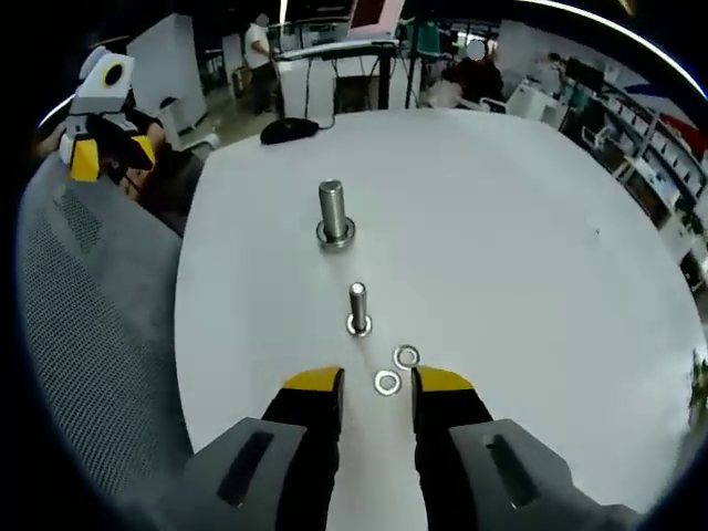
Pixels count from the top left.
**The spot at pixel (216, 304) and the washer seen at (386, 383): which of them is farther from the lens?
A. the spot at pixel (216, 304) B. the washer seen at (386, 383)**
A

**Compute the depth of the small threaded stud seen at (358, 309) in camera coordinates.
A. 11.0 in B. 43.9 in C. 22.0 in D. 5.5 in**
D

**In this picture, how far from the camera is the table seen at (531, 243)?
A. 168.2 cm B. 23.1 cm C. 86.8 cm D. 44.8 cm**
B

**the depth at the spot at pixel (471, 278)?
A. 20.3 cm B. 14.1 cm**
A

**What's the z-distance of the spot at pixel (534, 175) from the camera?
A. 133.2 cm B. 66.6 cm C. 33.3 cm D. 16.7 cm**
C

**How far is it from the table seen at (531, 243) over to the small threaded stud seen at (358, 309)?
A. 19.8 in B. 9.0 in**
B

